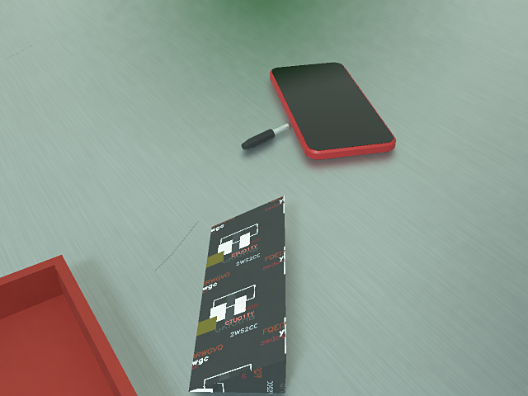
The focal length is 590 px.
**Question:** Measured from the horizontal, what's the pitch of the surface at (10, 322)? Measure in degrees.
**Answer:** around 0 degrees

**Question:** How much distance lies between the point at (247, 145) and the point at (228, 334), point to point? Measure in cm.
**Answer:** around 18 centimeters

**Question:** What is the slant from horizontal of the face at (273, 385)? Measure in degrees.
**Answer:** around 90 degrees

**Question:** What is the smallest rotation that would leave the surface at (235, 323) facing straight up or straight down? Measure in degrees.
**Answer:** around 29 degrees

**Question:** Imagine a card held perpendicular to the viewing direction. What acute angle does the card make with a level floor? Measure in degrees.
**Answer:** around 53 degrees

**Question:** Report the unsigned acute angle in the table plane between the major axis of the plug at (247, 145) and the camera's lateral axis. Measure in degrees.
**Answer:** around 42 degrees

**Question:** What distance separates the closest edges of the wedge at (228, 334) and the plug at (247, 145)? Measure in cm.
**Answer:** around 9 centimeters

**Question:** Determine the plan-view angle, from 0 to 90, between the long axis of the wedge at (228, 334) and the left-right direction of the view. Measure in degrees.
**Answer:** around 89 degrees

